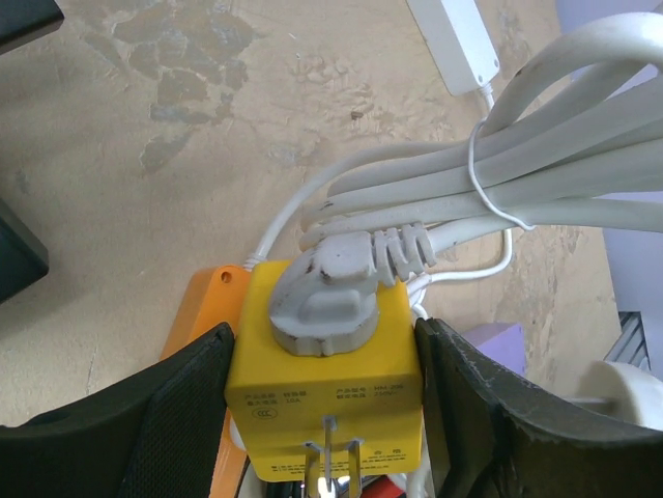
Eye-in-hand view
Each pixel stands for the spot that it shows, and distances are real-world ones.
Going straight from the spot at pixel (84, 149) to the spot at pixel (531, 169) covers 20.4 centimeters.
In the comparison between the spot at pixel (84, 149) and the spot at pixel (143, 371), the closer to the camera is the spot at pixel (143, 371).
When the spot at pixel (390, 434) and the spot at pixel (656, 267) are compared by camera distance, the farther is the spot at pixel (656, 267).
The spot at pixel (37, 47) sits 21.1 centimeters from the camera.
